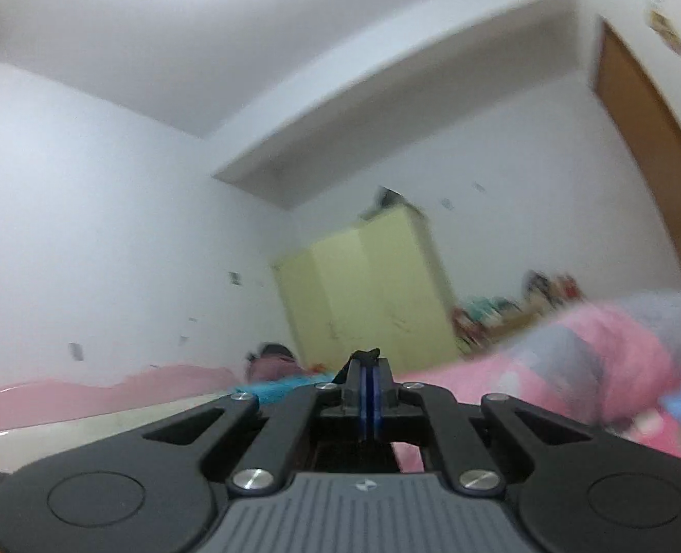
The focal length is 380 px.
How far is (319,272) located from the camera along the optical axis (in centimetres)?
251.6

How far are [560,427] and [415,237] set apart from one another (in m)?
2.289

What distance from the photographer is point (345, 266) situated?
2467 millimetres

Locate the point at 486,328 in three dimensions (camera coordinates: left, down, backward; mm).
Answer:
(-870, 313, -2176)

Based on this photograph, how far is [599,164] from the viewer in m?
2.064

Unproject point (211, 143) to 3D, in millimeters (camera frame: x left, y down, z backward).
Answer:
(956, -973, -2606)

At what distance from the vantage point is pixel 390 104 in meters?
2.794

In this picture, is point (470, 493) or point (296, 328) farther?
point (296, 328)

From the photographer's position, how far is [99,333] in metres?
1.440

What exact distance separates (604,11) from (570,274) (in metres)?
1.642

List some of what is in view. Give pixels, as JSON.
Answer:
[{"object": "black cloth", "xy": [365, 355]}]

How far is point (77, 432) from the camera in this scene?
110.3cm

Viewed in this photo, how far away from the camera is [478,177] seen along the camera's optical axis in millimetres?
2503

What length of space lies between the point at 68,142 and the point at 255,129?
124.5 cm

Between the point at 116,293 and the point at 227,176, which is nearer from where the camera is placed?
the point at 116,293

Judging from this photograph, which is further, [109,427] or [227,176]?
[227,176]

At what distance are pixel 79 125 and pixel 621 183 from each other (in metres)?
3.328

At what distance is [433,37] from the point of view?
6.078 feet
